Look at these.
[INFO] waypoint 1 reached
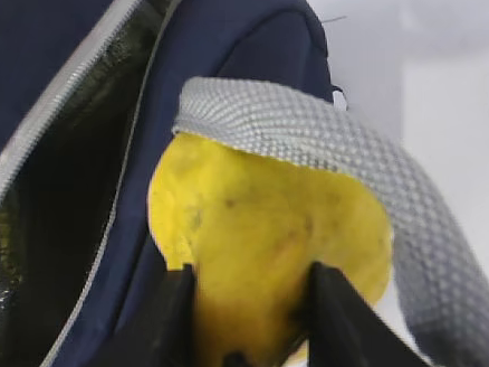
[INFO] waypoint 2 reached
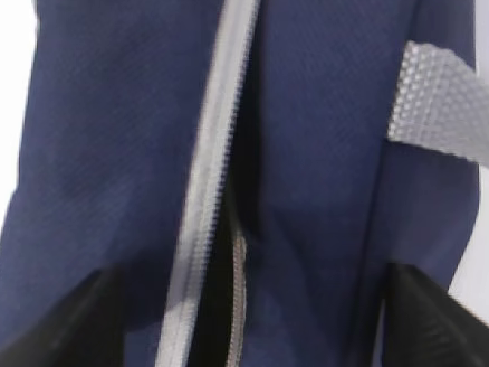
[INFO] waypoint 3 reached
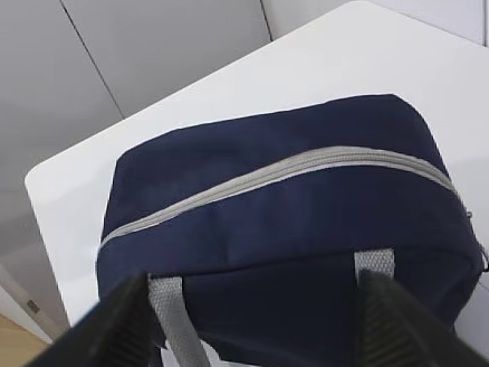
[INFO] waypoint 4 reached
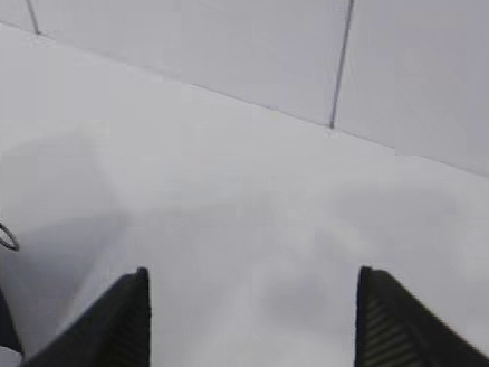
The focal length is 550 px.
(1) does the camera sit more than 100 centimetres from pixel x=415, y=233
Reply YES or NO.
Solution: NO
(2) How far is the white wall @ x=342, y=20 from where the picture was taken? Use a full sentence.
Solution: The white wall @ x=342, y=20 is at a depth of 48 centimetres.
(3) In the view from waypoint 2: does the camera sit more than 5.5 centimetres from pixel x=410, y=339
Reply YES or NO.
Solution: YES
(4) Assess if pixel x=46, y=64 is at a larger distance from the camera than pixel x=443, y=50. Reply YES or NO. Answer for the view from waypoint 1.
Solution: NO
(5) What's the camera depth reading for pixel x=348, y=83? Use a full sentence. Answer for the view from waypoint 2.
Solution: The distance between the lens and pixel x=348, y=83 is 11 centimetres.
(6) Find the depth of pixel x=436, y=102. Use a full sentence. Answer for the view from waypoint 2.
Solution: The depth of pixel x=436, y=102 is 11 centimetres.
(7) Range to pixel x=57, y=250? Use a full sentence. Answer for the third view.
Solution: Seen from the camera, pixel x=57, y=250 lies at a depth of 65 centimetres.
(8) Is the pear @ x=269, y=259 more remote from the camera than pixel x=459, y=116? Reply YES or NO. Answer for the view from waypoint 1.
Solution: NO
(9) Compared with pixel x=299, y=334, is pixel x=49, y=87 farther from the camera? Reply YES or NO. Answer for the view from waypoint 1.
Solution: YES
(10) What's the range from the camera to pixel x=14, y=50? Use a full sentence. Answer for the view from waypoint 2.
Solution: Looking through the camera, pixel x=14, y=50 is about 40 centimetres away.
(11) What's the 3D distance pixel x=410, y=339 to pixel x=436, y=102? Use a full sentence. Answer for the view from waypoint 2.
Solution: Pixel x=410, y=339 and pixel x=436, y=102 sit about 5 centimetres from each other.
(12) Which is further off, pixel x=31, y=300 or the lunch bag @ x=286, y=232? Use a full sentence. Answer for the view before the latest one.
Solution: Between pixel x=31, y=300 and the lunch bag @ x=286, y=232, the more distant from the lens is pixel x=31, y=300.
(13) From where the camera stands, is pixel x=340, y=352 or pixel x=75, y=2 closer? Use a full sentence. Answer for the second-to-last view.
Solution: Between pixel x=340, y=352 and pixel x=75, y=2, the one closer to the camera is pixel x=340, y=352.
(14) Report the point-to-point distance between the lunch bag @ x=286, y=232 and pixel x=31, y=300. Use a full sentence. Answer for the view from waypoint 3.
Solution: In the real scene, the lunch bag @ x=286, y=232 and pixel x=31, y=300 are separated by 127 centimetres, point to point.
